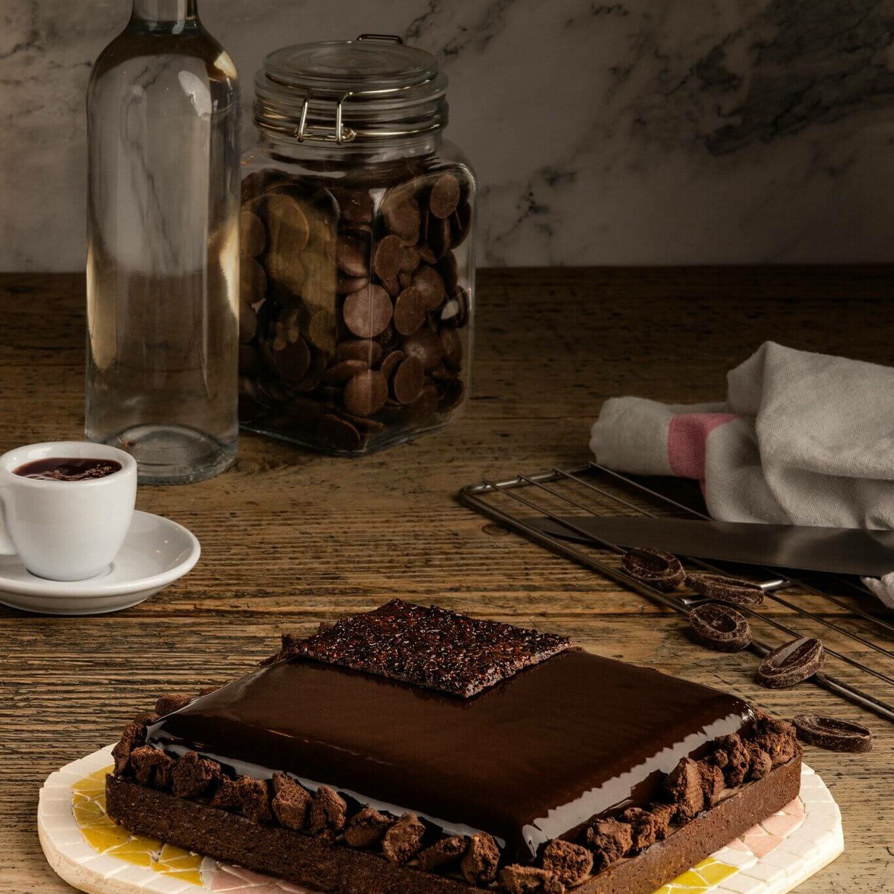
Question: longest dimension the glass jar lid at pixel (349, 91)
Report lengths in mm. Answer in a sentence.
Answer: Judging from the image, the glass jar lid at pixel (349, 91) is about 95 mm long.

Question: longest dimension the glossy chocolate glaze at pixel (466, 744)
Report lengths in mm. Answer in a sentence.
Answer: Judging from the image, the glossy chocolate glaze at pixel (466, 744) is about 204 mm long.

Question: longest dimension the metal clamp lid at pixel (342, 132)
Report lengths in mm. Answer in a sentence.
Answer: Judging from the image, the metal clamp lid at pixel (342, 132) is about 95 mm long.

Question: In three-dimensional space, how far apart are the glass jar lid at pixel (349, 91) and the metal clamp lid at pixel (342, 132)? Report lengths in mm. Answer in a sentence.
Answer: Measured in 3D, the distance from the glass jar lid at pixel (349, 91) to the metal clamp lid at pixel (342, 132) is 20 mm.

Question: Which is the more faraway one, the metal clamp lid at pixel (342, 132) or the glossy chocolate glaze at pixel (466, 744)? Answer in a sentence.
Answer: Comparing the metal clamp lid at pixel (342, 132) with the glossy chocolate glaze at pixel (466, 744), the object at greater depth is the metal clamp lid.

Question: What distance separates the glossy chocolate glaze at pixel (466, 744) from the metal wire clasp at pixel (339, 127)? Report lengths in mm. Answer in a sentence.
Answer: Measured in 3D, the distance from the glossy chocolate glaze at pixel (466, 744) to the metal wire clasp at pixel (339, 127) is 420 mm.

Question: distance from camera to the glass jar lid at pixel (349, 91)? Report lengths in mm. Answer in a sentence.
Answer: Relative to the camera, the glass jar lid at pixel (349, 91) sits at a depth of 1069 mm.

